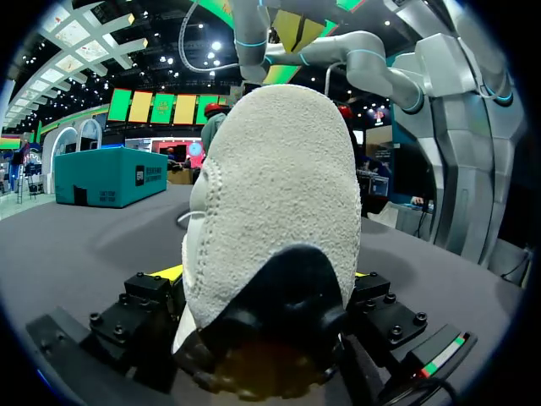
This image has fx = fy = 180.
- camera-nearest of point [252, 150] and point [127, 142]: Point [252, 150]
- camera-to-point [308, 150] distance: 60 millimetres
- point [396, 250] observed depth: 212 millimetres
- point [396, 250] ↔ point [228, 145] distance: 277 millimetres
